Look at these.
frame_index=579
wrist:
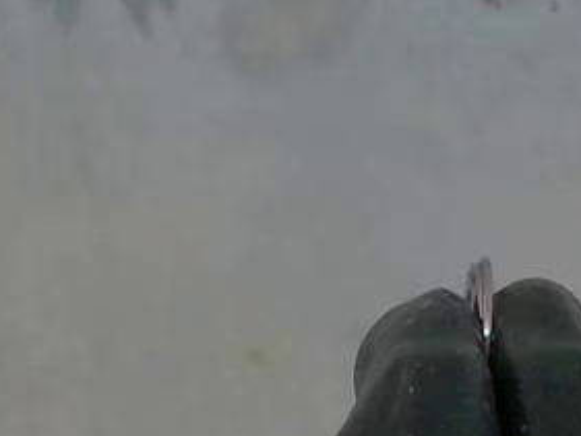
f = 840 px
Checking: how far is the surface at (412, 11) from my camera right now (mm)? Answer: 379
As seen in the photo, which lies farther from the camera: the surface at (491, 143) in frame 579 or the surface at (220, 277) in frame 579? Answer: surface at (220, 277) in frame 579
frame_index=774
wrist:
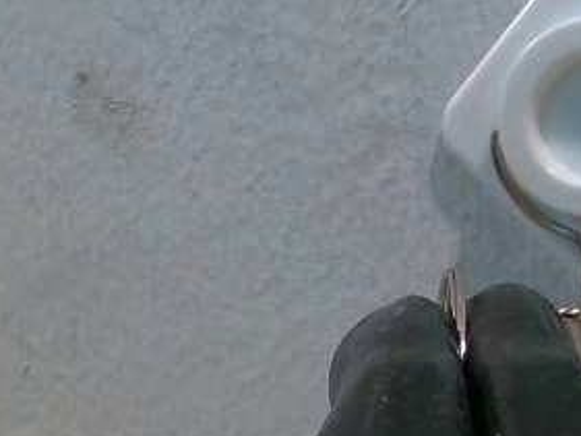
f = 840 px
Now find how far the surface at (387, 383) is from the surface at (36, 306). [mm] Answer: 160
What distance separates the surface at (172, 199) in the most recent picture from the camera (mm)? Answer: 183
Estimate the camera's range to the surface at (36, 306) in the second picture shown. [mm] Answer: 217
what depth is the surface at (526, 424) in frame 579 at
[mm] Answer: 66
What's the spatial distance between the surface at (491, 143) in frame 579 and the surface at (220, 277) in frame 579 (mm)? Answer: 172
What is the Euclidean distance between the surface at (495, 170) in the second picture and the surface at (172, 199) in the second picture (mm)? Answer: 78
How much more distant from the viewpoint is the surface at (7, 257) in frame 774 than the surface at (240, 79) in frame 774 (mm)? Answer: 53
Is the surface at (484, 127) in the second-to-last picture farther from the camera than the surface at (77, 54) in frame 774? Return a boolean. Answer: true
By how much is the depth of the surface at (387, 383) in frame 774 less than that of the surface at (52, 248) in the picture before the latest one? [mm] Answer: 441
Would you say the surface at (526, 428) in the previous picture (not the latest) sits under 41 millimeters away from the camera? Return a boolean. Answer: false
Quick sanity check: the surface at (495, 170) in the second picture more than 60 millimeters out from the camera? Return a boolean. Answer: true
